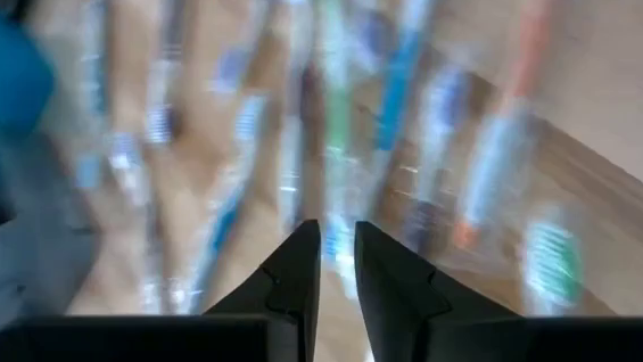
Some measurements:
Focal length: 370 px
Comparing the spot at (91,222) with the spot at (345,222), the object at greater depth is the spot at (91,222).
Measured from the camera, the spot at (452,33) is 18.2 centimeters away.
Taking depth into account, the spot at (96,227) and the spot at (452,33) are 33.5 centimeters apart.
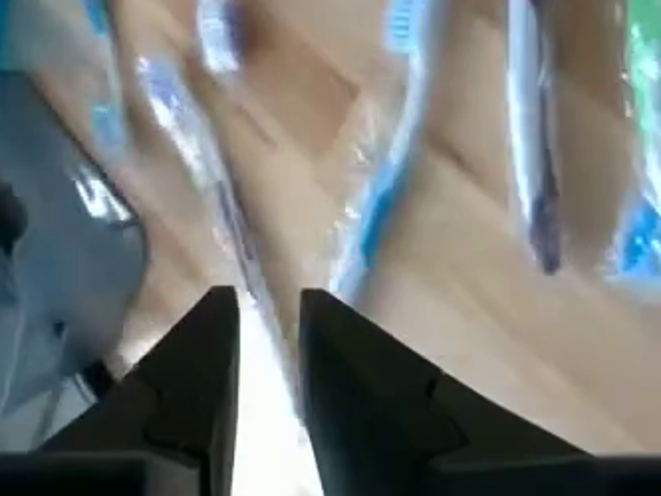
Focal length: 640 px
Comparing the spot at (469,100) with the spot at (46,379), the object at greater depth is the spot at (46,379).
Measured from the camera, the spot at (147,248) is 35.4 centimeters away.
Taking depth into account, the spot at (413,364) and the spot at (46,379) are 34.2 centimeters apart.
